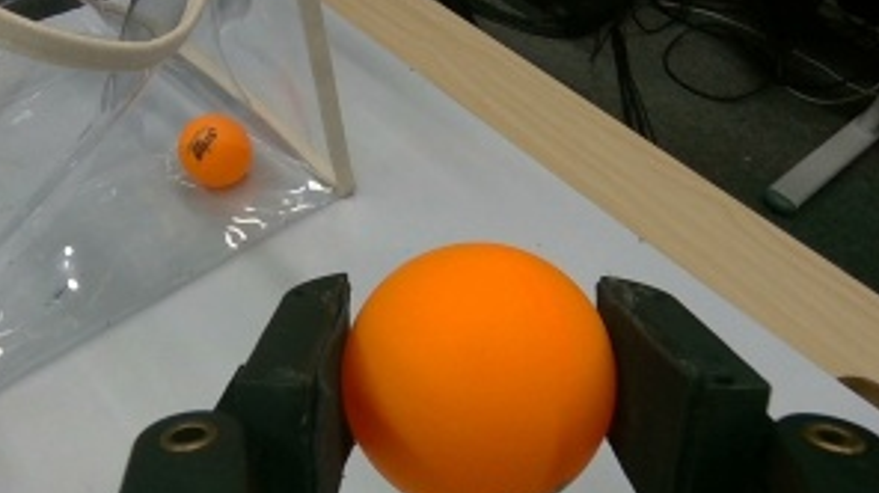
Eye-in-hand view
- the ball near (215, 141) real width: 37mm
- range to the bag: 350mm
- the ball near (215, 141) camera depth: 345mm
